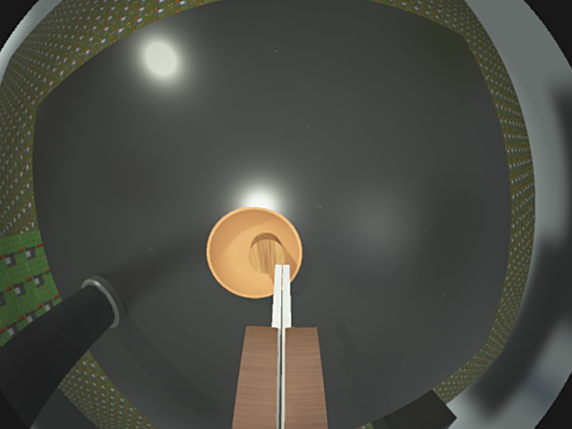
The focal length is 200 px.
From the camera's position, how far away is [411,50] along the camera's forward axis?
0.801 ft

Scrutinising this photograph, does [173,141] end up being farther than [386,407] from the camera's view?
No

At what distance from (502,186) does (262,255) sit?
23.55 inches

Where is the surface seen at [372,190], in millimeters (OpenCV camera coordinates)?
(115, -33, 255)

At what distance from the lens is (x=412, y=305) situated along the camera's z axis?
28.5cm

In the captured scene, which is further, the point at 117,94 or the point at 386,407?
the point at 386,407

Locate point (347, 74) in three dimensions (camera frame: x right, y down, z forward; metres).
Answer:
(0.089, -0.200, 0.236)

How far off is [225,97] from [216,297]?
259 mm

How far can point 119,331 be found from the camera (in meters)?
0.227

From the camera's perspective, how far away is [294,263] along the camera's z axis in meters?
0.232

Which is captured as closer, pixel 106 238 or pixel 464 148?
pixel 106 238

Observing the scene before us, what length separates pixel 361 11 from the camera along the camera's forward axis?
22.6cm

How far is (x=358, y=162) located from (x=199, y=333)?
32.7cm

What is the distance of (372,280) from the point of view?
26.8 cm

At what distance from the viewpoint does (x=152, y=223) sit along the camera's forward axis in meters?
0.224

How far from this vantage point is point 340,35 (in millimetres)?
228

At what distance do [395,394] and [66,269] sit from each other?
30.68 inches
